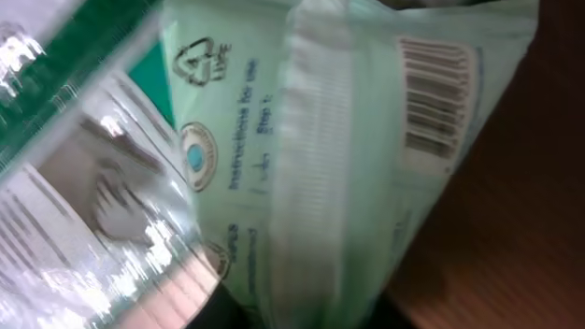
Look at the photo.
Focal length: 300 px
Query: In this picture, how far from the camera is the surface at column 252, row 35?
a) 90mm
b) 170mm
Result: a
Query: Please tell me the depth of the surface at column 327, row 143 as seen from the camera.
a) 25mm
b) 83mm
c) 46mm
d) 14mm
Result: b
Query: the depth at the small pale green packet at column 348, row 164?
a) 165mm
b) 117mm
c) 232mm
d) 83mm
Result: d
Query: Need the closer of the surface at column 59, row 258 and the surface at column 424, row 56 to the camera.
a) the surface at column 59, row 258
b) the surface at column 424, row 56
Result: b
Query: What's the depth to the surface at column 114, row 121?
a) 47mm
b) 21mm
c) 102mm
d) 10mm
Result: c
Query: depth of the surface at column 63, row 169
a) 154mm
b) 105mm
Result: b
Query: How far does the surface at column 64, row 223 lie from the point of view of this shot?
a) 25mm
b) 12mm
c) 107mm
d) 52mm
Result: c
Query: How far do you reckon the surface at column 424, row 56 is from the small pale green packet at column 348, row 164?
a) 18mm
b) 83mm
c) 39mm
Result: c
